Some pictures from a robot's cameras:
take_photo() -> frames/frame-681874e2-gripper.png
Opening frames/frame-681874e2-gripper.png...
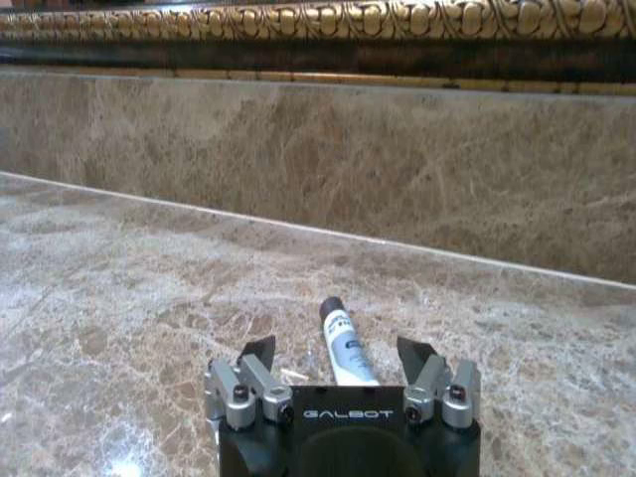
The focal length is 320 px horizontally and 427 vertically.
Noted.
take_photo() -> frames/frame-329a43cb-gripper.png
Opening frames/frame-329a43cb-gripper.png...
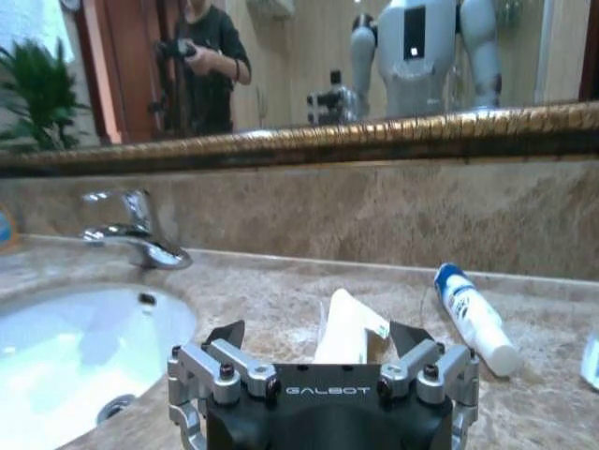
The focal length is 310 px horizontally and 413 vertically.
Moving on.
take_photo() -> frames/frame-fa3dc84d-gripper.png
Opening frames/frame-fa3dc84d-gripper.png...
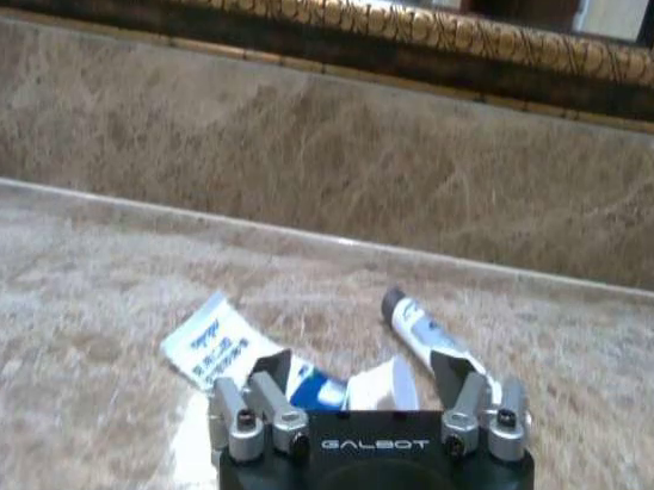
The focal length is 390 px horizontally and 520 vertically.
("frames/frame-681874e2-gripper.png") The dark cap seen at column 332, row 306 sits 25.4 centimetres from the camera.
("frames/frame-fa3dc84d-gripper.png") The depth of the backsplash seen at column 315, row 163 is 38.4 centimetres.
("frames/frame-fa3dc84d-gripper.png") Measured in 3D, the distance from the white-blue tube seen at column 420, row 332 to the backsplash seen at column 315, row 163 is 17.8 centimetres.
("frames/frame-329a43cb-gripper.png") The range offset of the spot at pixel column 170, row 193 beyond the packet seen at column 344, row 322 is 37.2 centimetres.
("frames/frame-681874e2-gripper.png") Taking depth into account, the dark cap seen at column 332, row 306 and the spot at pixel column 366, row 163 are 12.4 centimetres apart.
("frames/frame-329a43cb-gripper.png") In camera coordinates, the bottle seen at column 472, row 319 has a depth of 30.9 centimetres.
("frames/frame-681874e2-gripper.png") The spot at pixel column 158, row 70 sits 37.5 centimetres from the camera.
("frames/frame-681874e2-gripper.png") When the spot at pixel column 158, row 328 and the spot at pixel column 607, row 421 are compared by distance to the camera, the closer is the spot at pixel column 607, row 421.
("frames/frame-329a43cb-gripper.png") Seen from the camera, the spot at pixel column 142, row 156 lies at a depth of 67.7 centimetres.
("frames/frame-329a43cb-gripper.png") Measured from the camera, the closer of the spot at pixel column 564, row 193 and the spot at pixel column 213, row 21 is the spot at pixel column 564, row 193.
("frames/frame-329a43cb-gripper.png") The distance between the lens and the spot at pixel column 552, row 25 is 148.6 centimetres.
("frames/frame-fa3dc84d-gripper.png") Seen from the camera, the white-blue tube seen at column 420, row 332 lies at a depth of 25.9 centimetres.
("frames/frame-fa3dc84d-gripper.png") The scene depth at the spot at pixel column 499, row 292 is 35.0 centimetres.
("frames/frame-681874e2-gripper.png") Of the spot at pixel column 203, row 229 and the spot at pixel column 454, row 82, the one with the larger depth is the spot at pixel column 203, row 229.
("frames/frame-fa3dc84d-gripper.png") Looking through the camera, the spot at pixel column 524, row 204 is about 37.1 centimetres away.
